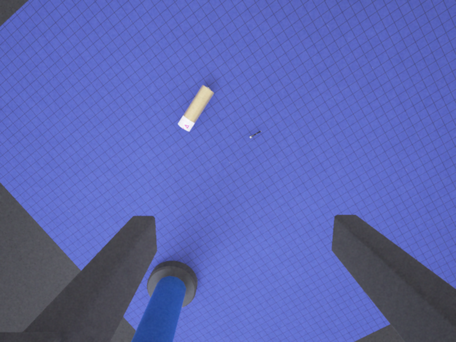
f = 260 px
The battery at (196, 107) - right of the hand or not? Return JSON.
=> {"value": false}
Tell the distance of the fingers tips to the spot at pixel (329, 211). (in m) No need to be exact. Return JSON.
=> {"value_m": 0.34}
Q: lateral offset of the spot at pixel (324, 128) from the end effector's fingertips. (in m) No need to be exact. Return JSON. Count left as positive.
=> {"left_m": -0.14}
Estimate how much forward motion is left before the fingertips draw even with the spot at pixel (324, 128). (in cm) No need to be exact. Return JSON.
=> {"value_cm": 27}
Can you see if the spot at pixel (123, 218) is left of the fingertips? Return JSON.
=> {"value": true}
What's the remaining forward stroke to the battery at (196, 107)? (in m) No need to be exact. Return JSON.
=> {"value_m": 0.26}
